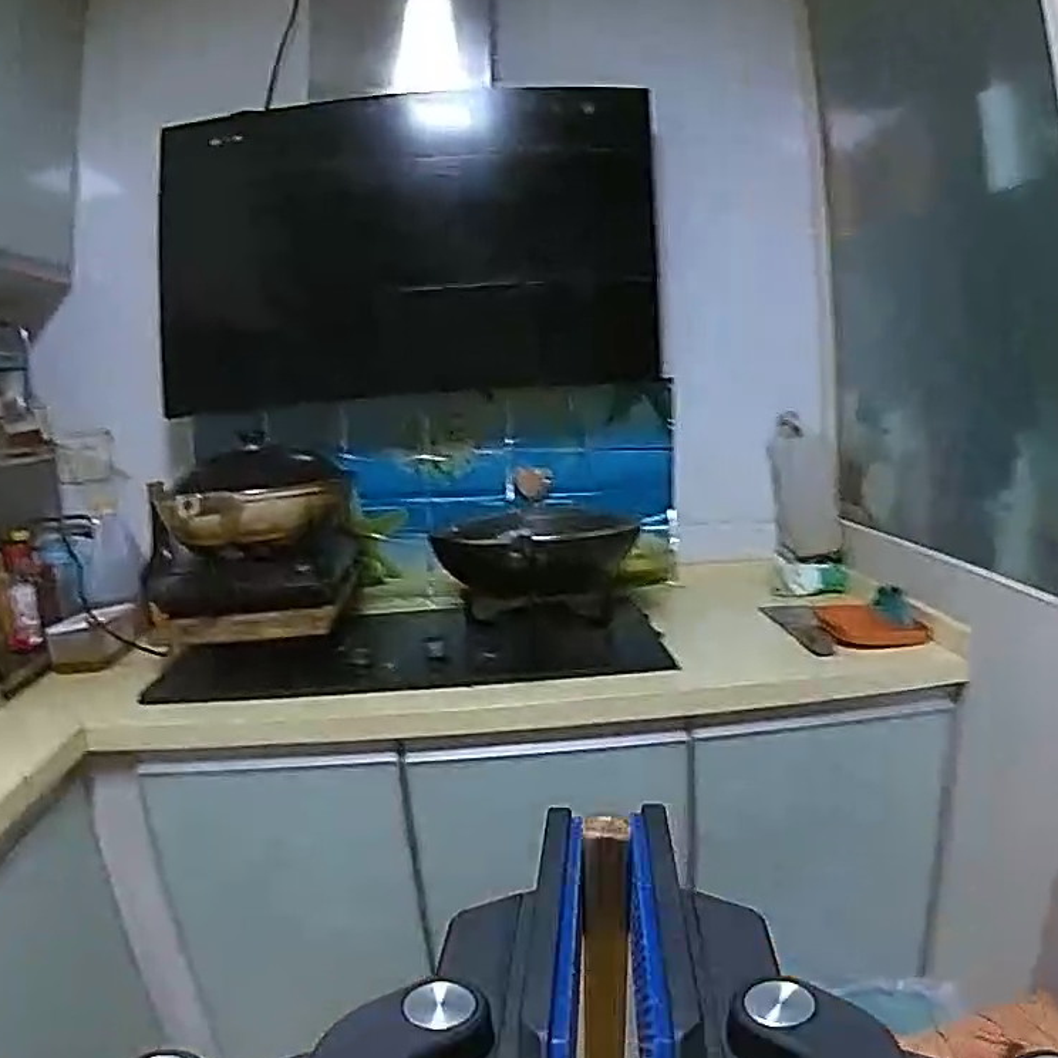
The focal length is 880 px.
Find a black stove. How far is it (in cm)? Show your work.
Pixel: (411, 661)
Edges: (163, 667), (661, 631)
Apparent span = √((661 − 163)² + (667 − 631)²) = 499 px
Real span ≈ 75.2 cm
Distance = focal length × real span / apparent span = 880 × 75.2 / 499 = 132.6 cm
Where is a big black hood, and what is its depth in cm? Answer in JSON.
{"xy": [411, 249], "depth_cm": 131.3}
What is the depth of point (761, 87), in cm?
141.9
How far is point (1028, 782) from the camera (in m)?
0.972
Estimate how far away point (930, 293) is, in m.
1.138
